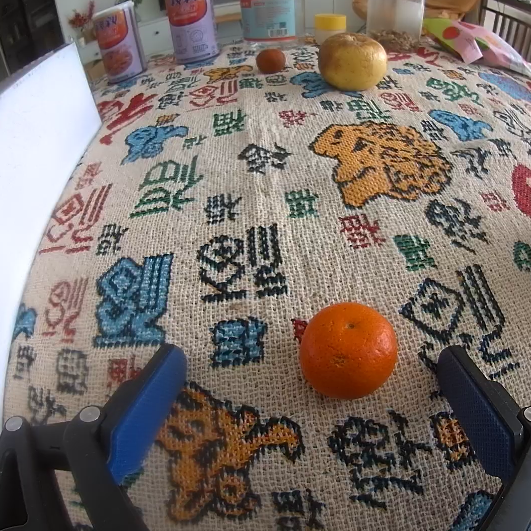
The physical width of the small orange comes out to 3.2 cm.
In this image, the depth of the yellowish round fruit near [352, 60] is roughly 22.5 cm.
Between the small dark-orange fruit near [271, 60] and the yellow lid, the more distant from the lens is the yellow lid.
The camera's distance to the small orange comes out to 9.2 cm.
